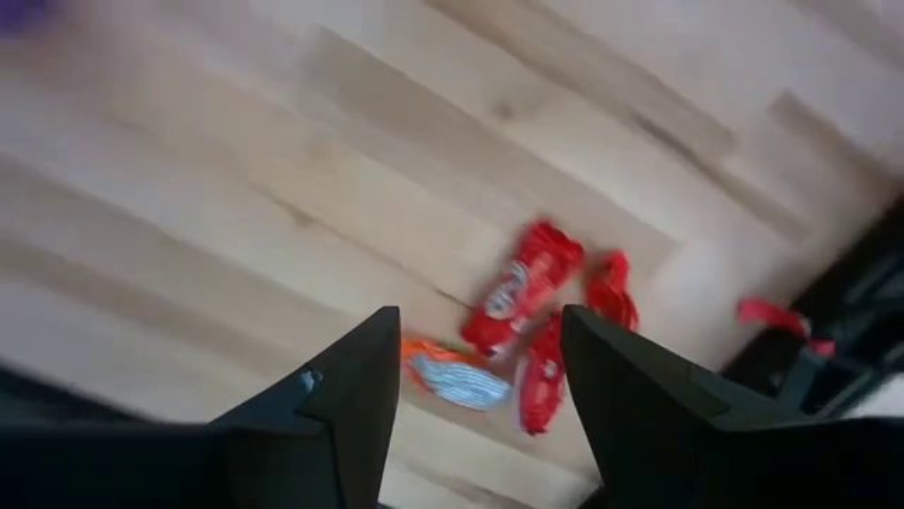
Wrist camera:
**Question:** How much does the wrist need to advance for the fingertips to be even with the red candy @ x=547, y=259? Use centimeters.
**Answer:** Close to 13.0 centimeters.

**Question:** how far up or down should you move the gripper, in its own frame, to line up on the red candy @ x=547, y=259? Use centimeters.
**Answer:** It's 3.3 centimeters down.

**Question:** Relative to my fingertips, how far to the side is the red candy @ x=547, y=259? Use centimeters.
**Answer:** From here, 4.0 centimeters to the right.

